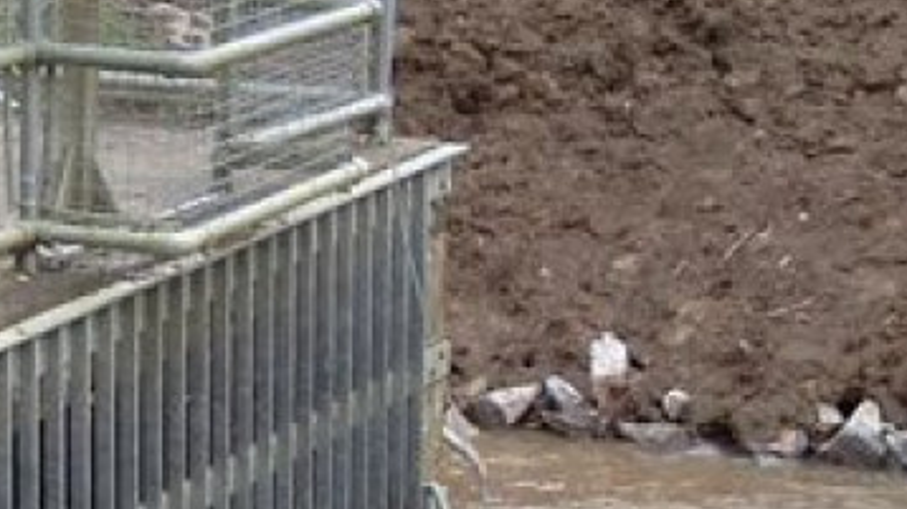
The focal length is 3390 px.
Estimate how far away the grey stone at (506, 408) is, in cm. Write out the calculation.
Edges: (463, 406), (539, 395)
Real span ≈ 33.7 cm
Span in pixels = √((539 - 463)² + (406 - 395)²) = 77 px
Depth = focal length × real span / span in pixels = 3390 × 33.7 / 77 = 1483.7 cm
